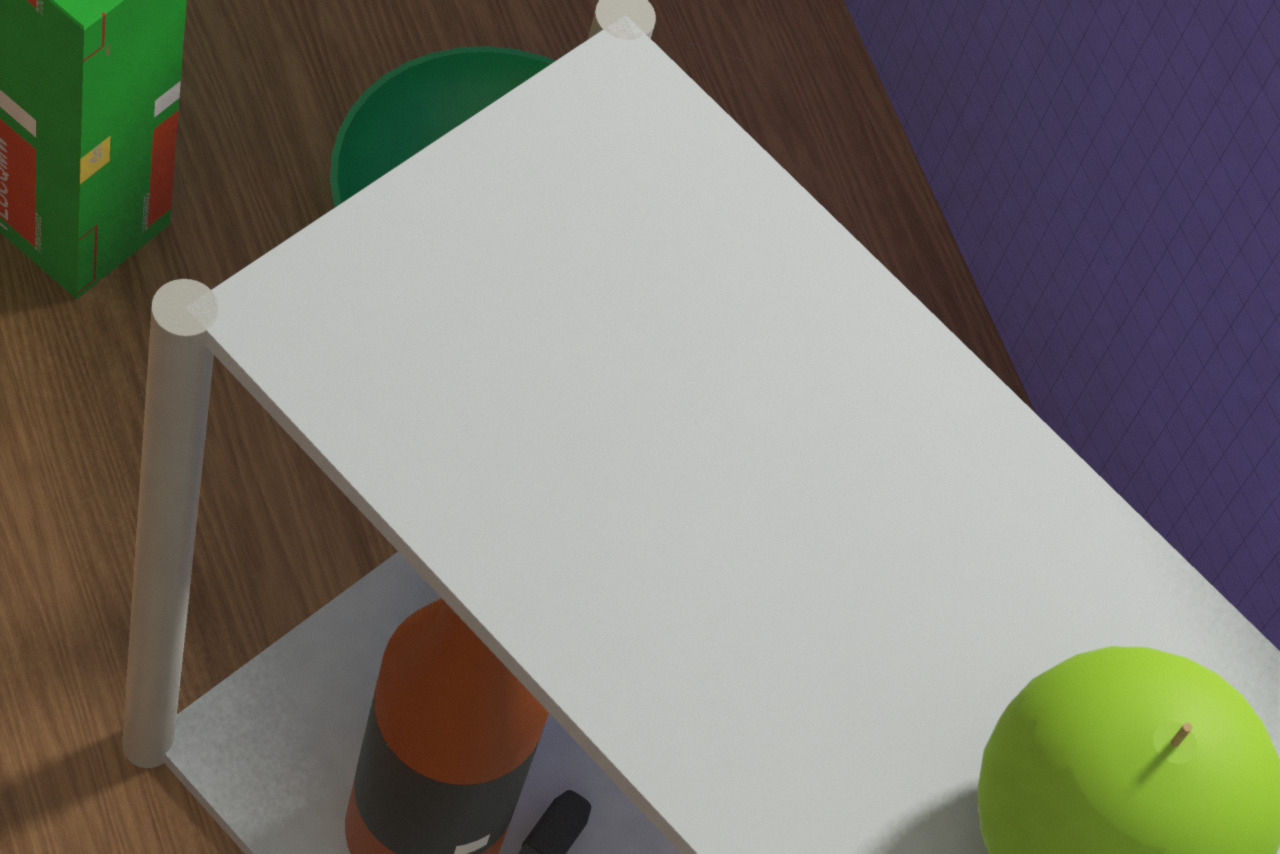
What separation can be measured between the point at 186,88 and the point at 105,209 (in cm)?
11.6

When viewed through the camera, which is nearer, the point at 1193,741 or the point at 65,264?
the point at 1193,741

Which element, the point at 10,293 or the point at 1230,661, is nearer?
the point at 1230,661

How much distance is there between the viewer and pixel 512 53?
4.350 feet

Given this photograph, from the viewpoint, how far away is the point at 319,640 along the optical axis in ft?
3.95

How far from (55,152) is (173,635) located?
0.721 feet

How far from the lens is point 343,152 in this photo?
129.1 centimetres

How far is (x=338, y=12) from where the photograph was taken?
4.467ft

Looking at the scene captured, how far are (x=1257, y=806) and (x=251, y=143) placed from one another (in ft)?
2.12

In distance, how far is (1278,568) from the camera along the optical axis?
115.6cm

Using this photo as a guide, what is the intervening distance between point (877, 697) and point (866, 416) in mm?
92

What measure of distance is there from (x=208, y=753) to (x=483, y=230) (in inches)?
12.67

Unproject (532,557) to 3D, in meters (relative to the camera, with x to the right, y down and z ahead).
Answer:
(-0.031, 0.037, 0.883)

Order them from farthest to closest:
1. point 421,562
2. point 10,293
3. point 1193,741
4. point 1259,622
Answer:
point 10,293 → point 1259,622 → point 421,562 → point 1193,741

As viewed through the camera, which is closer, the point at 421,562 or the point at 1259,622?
the point at 421,562

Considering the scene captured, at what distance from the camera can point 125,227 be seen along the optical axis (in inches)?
49.52

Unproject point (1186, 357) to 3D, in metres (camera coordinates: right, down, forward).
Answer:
(0.209, -0.027, 1.186)

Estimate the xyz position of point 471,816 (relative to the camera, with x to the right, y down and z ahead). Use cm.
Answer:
(-5.9, 13.7, 108.7)

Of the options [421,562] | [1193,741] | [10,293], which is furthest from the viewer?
[10,293]

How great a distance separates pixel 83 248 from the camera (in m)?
1.24

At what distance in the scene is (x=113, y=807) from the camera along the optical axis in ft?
3.82

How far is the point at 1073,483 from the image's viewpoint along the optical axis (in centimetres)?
92.7

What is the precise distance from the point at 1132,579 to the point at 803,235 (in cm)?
14.6
